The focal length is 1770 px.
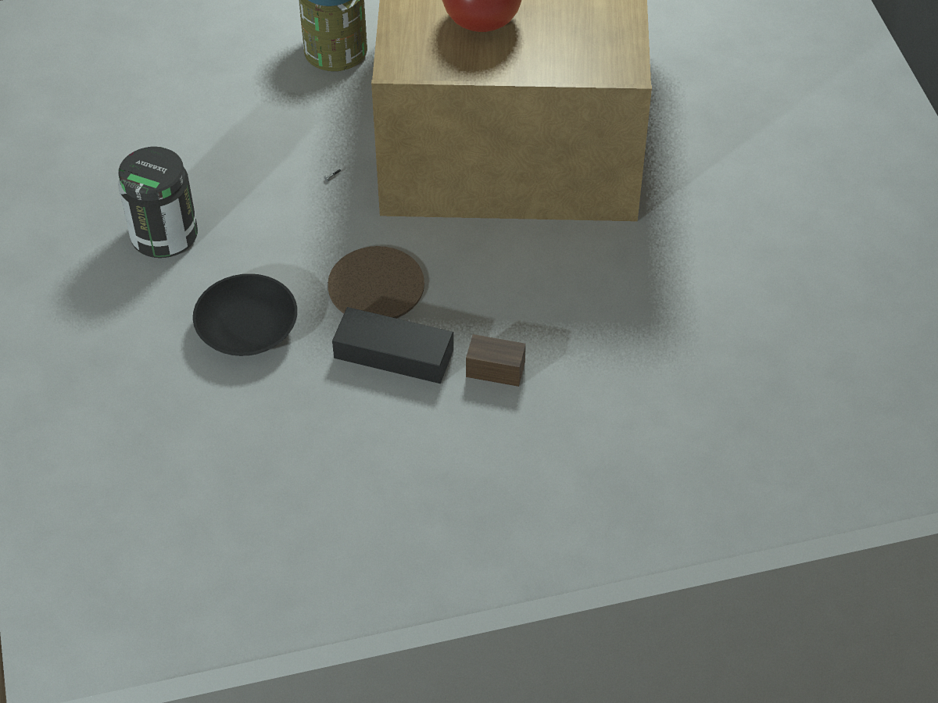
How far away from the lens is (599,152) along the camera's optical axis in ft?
6.095

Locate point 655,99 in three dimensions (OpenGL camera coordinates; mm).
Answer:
(217, 293, -2057)

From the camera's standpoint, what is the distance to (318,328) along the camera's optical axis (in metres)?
1.850

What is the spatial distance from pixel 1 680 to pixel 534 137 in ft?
3.758

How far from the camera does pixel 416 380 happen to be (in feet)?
5.931

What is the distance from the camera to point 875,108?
6.714 ft

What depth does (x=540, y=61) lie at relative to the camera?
1.809 m

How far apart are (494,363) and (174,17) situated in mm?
673

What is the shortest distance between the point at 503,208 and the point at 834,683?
61.0cm

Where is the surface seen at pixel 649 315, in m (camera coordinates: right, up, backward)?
(0.189, 0.038, -1.860)

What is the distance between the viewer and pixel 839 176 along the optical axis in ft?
6.501

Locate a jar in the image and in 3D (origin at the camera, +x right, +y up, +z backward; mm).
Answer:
[157, 202], at (-324, 155, -1839)

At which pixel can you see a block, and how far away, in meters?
(495, 360), 1.782 meters

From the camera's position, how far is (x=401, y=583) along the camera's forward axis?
166.2cm

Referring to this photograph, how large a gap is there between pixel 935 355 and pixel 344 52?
755 mm

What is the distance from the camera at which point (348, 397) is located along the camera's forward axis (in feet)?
5.890
